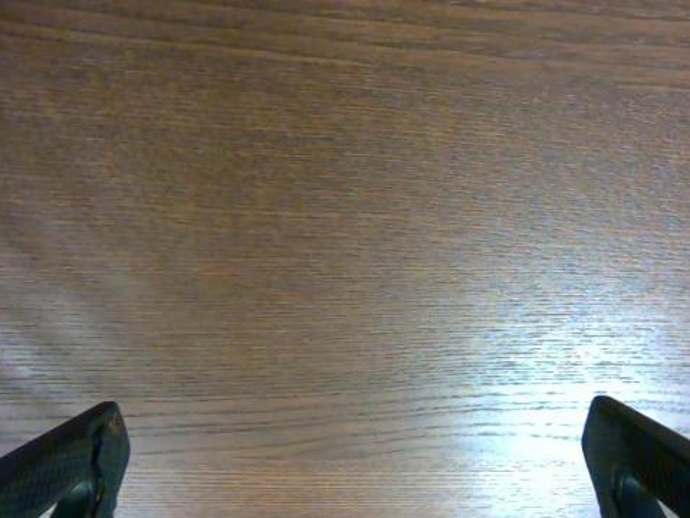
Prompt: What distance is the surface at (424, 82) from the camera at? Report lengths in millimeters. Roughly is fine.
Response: 161

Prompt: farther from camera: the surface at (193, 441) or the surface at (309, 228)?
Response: surface at (193, 441)

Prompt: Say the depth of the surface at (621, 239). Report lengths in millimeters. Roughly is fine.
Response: 185

